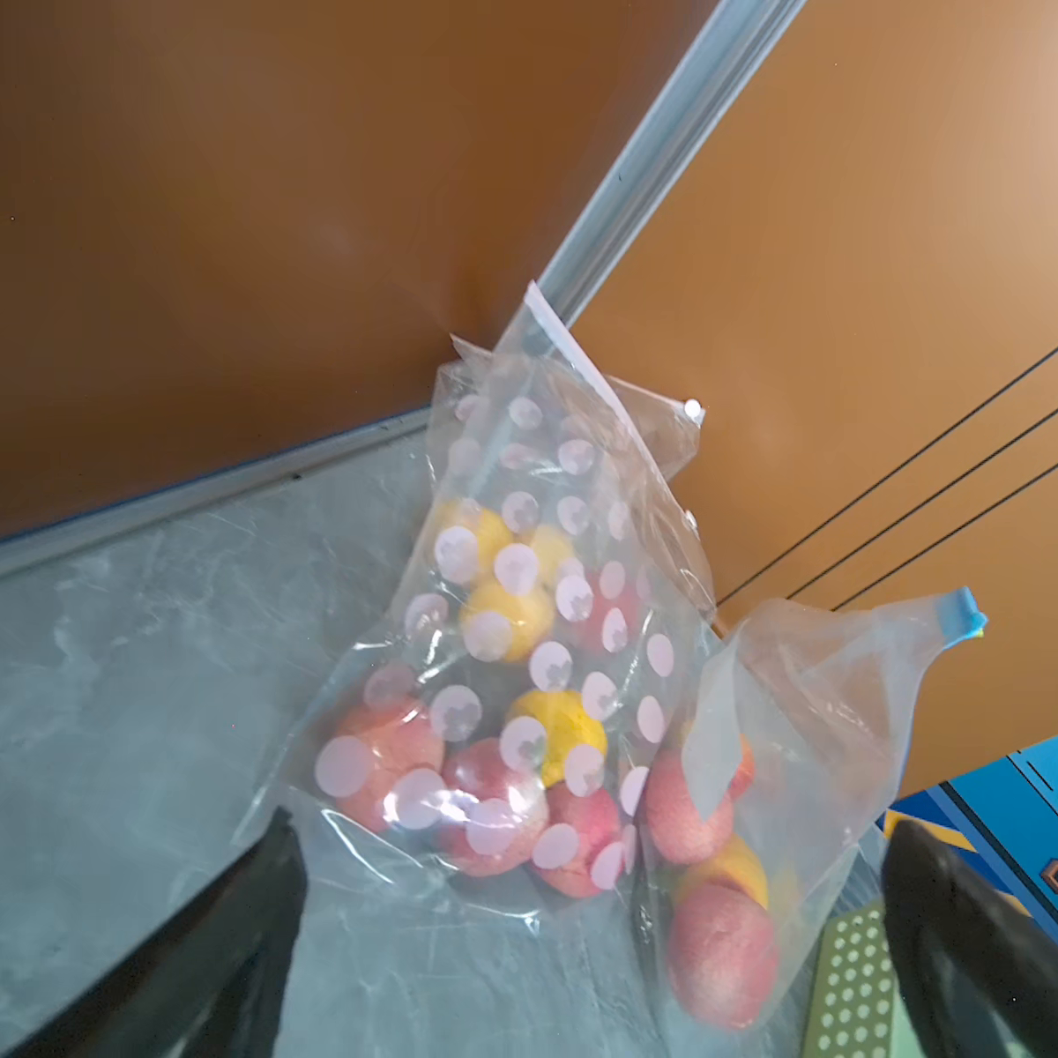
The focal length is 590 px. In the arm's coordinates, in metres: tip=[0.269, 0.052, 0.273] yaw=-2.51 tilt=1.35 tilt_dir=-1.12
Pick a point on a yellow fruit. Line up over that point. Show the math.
Yellow fruit: pixel (556, 707)
Spot straight below the gripper: (194, 1056)
Offset right in the picture ~ 0.102 m
Offset up in the picture ~ 0.139 m
Picture right, in the arm's axes = (cos(yaw), sin(yaw)) = (cos(-2.51), sin(-2.51)) = (-0.807, -0.590)
Picture up, in the arm's axes = (-sin(yaw), cos(yaw)) = (0.590, -0.807)
Move = offset right * picture right + offset up * picture up = 0.102 * (-0.807, -0.590) + 0.139 * (0.590, -0.807) = (0.000, -0.172) m
New position = tip + move = (0.269, 0.052) + (0.000, -0.172) = (0.269, -0.120) m
Length of the move = sqrt(0.000**2 + (-0.172)**2) = 0.172 m
Lined up before the move (within 0.02 m)? 0.172 >= 0.02, so no
